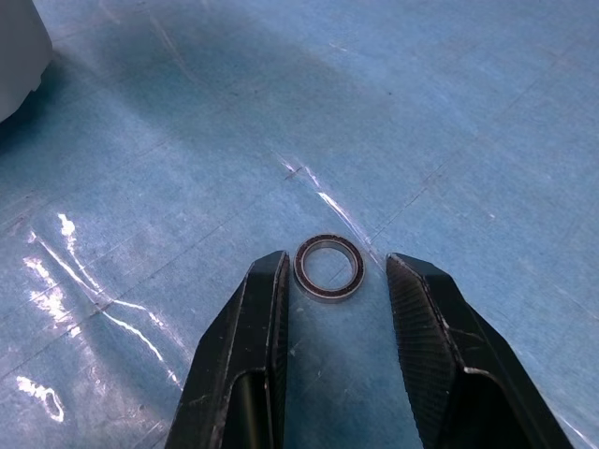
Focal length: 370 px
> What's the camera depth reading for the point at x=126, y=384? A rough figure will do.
9 cm
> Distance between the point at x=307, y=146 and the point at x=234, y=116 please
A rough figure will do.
3 cm
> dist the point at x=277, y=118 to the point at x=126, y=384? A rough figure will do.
10 cm
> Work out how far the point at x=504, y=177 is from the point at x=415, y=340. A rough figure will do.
9 cm
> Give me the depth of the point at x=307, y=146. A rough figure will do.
14 cm
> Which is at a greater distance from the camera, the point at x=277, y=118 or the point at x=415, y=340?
the point at x=277, y=118
